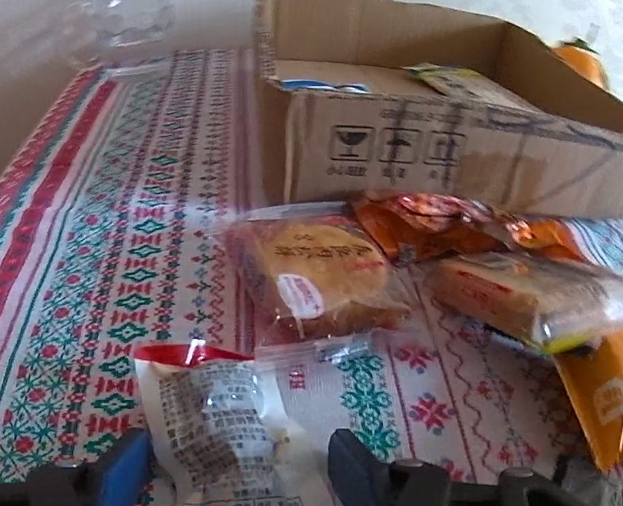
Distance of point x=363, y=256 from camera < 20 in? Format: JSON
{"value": true}
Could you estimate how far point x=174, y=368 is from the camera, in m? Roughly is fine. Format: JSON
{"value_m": 0.16}
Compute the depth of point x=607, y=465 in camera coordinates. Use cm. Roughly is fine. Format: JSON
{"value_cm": 15}
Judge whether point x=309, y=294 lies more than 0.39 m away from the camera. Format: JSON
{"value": false}
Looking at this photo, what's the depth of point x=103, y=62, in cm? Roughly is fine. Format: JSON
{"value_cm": 40}
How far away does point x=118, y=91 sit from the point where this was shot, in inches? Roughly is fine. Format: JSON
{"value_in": 16}
